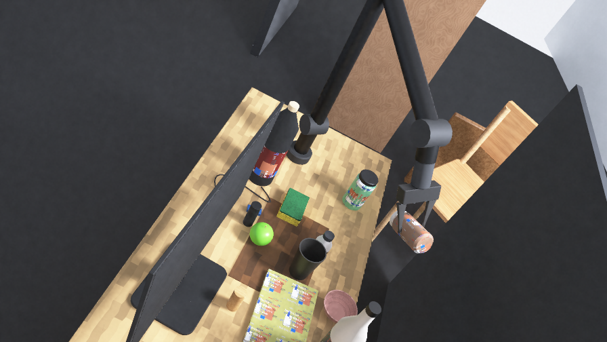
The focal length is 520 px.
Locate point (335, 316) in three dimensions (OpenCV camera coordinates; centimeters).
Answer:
(8.8, 39.8, 141.8)

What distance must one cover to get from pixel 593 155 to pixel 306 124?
2.701ft

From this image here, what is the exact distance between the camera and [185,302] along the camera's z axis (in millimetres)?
1271

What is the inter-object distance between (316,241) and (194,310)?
1.226ft

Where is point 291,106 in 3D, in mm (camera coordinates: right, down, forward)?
(-33, -182, 1459)

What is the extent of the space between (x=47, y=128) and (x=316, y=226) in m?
1.419

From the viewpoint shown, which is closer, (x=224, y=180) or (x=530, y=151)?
(x=224, y=180)

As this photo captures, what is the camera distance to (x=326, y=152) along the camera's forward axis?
1.882 meters

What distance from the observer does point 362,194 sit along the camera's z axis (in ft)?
5.472

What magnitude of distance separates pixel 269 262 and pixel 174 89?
5.372 feet

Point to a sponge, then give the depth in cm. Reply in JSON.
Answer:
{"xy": [292, 207], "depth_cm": 158.6}

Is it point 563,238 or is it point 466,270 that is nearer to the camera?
point 563,238

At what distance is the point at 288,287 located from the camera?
4.621ft

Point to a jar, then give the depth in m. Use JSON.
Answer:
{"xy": [360, 189], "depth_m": 1.658}

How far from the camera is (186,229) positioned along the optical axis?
875 mm

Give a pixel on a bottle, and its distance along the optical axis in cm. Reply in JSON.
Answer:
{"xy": [276, 146], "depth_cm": 152.3}

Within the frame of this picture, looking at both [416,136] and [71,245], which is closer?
[416,136]

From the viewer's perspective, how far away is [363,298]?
7.704 feet

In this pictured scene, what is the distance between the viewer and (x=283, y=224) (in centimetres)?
157.1

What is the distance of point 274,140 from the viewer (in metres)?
1.513
